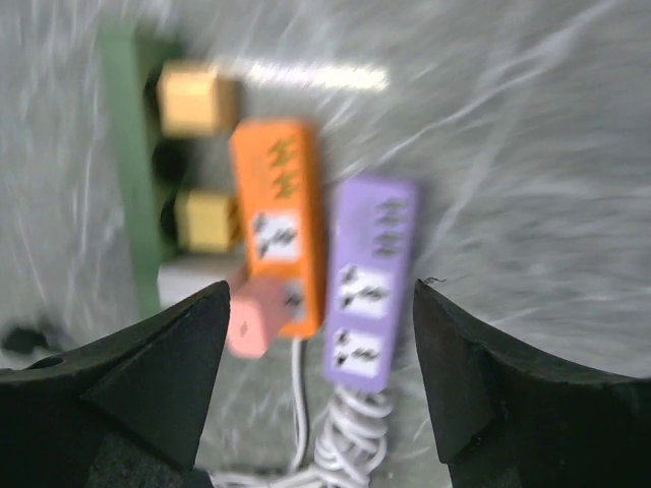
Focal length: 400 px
To approach the pink plug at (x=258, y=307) from its side facing toward the gripper, should you come in from the right or left, in the camera's view?
=> Right
Someone behind the camera is looking at the pink plug. Which way should they turn their head to see the purple power strip at (x=373, y=216), left or right?
=> Right
Which side of the purple power strip at (x=373, y=216) needs a block so the orange strip at (x=272, y=151) can't slide sideways into it, left or right, from the camera's view?
=> Left
Reading the image from its top edge downward, does the pink plug come after the orange strip at (x=272, y=151)?
=> Yes
If a horizontal line sweeps down the photo from its top edge, which would it touch first, the purple power strip at (x=373, y=216) or the pink plug?
=> The purple power strip
